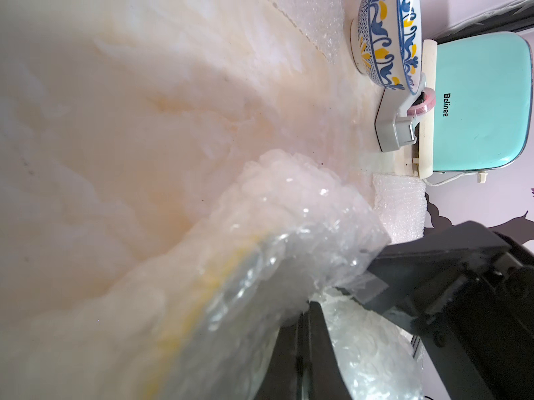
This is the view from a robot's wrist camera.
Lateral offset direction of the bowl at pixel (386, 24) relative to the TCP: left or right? In the photo, the bowl at pixel (386, 24) is found to the right of the gripper.
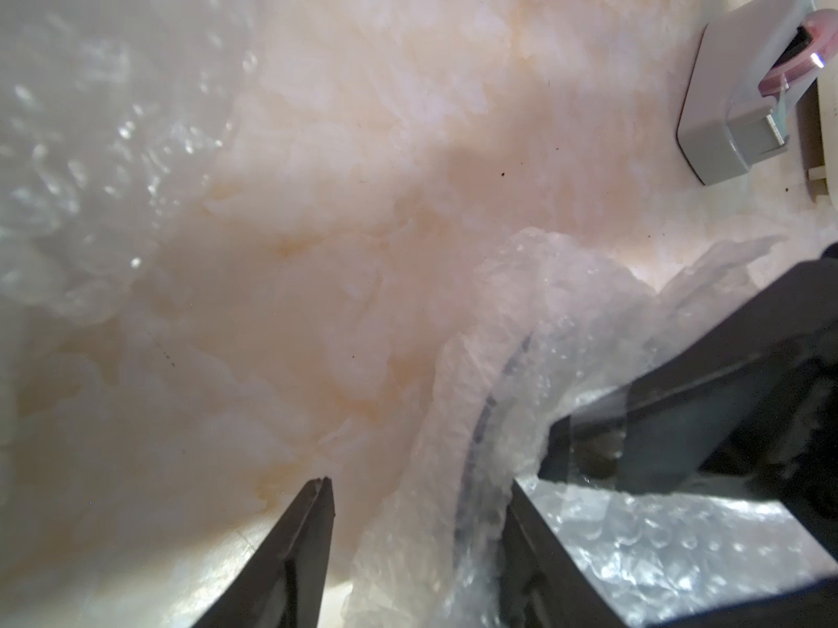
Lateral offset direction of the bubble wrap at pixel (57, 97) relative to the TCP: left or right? In the photo, the bubble wrap at pixel (57, 97) is found to the left of the gripper.
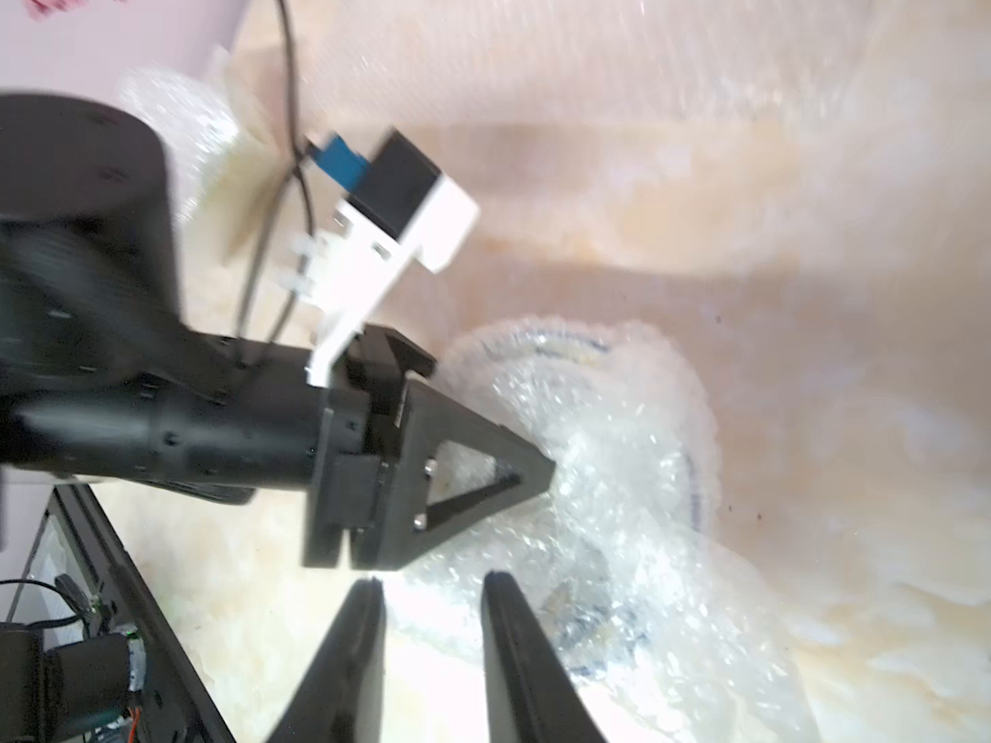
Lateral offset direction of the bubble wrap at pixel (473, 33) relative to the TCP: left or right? In the photo, the bubble wrap at pixel (473, 33) is found to the right of the gripper.
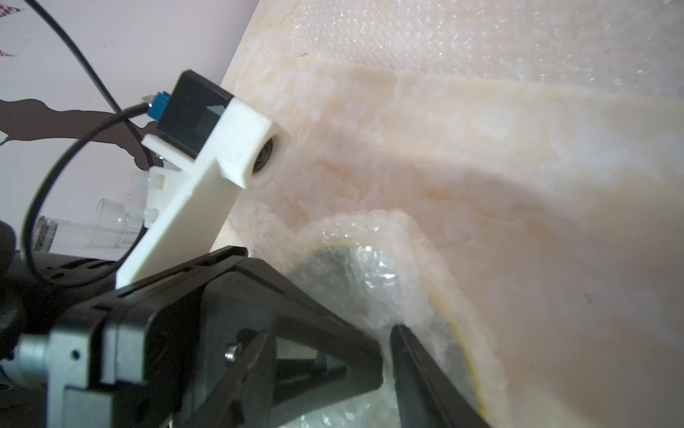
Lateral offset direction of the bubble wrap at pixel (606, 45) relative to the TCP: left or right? In the photo, the bubble wrap at pixel (606, 45) is found to the right of the gripper.
